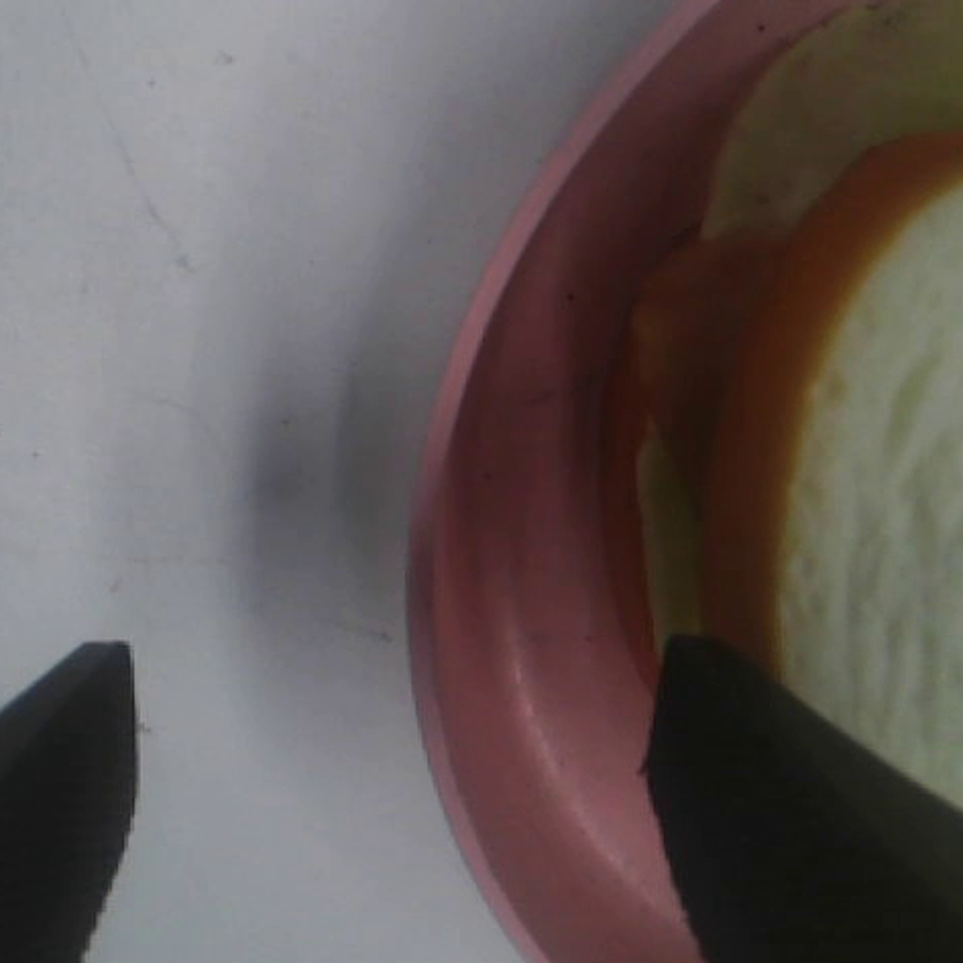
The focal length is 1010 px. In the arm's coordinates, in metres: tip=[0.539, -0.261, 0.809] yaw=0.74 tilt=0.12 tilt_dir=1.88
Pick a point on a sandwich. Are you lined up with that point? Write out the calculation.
Sandwich: at (904, 467)
Spot straight below the gripper: (373, 548)
Error right in the image ≈ 0.060 m
Error up in the image ≈ 0.030 m
Image right, in the arm's axes = (cos(yaw), sin(yaw)) = (cos(0.74), sin(0.74)) = (0.738, 0.674)
Image up, in the arm's axes = (-sin(yaw), cos(yaw)) = (-0.674, 0.738)
Move = error right × image right + error up × image up = 0.060 × (0.738, 0.674) + 0.030 × (-0.674, 0.738) = (0.024, 0.063) m
Target = tip + move = (0.539, -0.261) + (0.024, 0.063) = (0.563, -0.198) m
Length of the move = √(0.024² + 0.063²) = 0.067 m
Lined up (within 0.02 m)? 0.067 ≥ 0.02, so no
